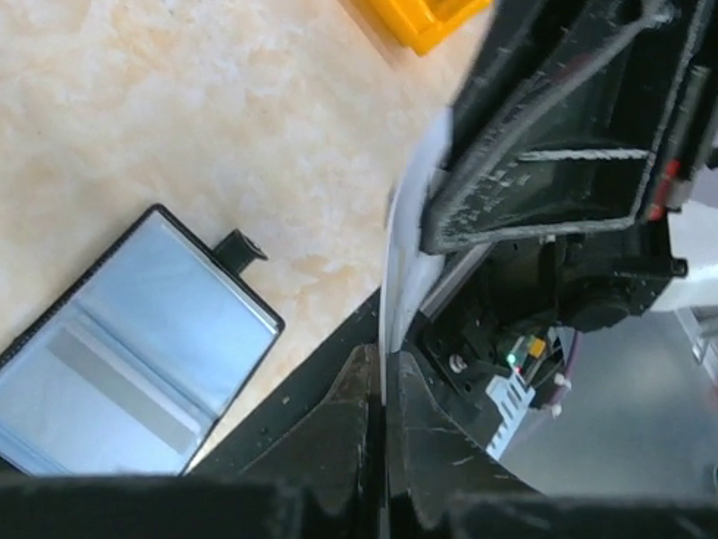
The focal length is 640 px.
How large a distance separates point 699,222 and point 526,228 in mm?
273

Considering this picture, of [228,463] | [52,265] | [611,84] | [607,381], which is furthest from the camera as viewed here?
[607,381]

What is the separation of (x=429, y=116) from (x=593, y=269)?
20.4cm

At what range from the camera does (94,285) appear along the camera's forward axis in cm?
31.9

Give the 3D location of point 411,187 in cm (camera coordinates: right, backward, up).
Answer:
(1.4, -16.5, 2.1)

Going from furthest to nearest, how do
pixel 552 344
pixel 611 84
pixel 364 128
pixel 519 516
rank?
pixel 552 344 → pixel 364 128 → pixel 611 84 → pixel 519 516

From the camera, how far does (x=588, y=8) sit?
168 mm

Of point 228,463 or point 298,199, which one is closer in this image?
point 228,463

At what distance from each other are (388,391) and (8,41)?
31.7 centimetres

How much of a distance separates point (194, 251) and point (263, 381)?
0.085m

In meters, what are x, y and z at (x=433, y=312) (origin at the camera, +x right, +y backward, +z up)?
(0.056, -0.472, -0.032)

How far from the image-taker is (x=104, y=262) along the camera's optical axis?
32.7cm

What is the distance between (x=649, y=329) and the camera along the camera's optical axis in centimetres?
67.9

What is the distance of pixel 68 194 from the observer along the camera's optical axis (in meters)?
0.330

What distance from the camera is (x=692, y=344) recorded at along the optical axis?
736 millimetres

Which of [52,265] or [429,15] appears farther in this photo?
[429,15]

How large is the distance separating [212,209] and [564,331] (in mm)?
344

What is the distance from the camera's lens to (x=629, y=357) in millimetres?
637

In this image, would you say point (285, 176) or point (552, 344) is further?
point (552, 344)

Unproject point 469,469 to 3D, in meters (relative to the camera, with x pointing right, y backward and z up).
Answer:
(0.014, -0.078, -0.025)

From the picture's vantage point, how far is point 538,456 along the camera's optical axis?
50.8cm

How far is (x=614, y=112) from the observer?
19.1 cm

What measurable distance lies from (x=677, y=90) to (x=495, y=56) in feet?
0.184
